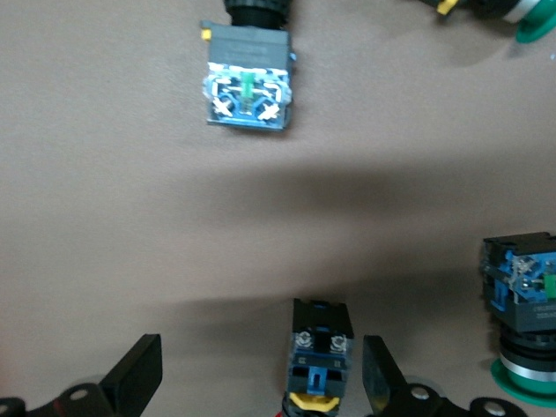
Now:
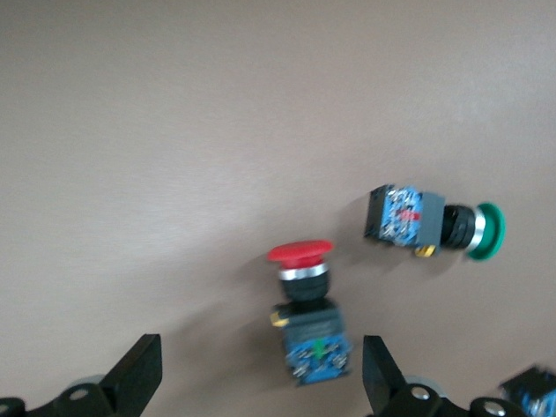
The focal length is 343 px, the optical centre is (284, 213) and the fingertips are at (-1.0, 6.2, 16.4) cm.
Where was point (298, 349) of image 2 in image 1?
[217, 76]
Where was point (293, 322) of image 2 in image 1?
[214, 36]
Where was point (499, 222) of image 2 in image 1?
out of view
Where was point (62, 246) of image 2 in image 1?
out of view
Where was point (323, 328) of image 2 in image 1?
[258, 54]
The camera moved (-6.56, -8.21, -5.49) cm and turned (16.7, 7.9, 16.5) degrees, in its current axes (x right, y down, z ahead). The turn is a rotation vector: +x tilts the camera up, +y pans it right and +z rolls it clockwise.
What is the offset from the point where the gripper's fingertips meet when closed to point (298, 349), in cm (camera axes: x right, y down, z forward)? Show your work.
In image 1: (217, 76)
Lens distortion: small
With the camera's turn undone = (217, 76) rotated by (-16.7, -7.9, -16.5) degrees = (150, 208)
Disparity in x = 150 − 298 = -148 px
Pixels from centre = 150 − 284 = -134 px
Depth = (focal length × move right − pixels from centre × move ahead) / disparity = (343 × (-6.56) − (-134) × (-5.49)) / (-148) = (-2250.08 − 735.66) / (-148) = -2985.74 / (-148) = 20.2 cm
Right of the camera = (x − centre x) × depth / focal length = (298 − 284) × 20.2 / 343 = 0.8 cm
Down from the camera = (y − centre y) × depth / focal length = (349 − 213) × 20.2 / 343 = 8.0 cm
Offset = (right, down, depth) − fingertips = (0.8, 8.0, 20.2) − (-1.0, 6.2, 16.4) = (1.8, 1.8, 3.8) cm
Between the fingers? no
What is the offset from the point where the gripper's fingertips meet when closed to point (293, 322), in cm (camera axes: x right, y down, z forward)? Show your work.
In image 1: (214, 36)
Lens distortion: small
With the camera's turn undone = (214, 36) rotated by (-16.7, -7.9, -16.5) degrees = (140, 174)
Disparity in x = 140 − 293 = -153 px
Pixels from centre = 140 − 284 = -144 px
Depth = (focal length × move right − pixels from centre × move ahead) / disparity = (343 × (-6.56) − (-144) × (-5.49)) / (-153) = (-2250.08 − 790.56) / (-153) = -3040.64 / (-153) = 19.9 cm
Right of the camera = (x − centre x) × depth / focal length = (293 − 284) × 19.9 / 343 = 0.5 cm
Down from the camera = (y − centre y) × depth / focal length = (322 − 213) × 19.9 / 343 = 6.3 cm
Offset = (right, down, depth) − fingertips = (0.5, 6.3, 19.9) − (-1.0, 6.2, 16.4) = (1.5, 0.1, 3.5) cm
Between the fingers? no
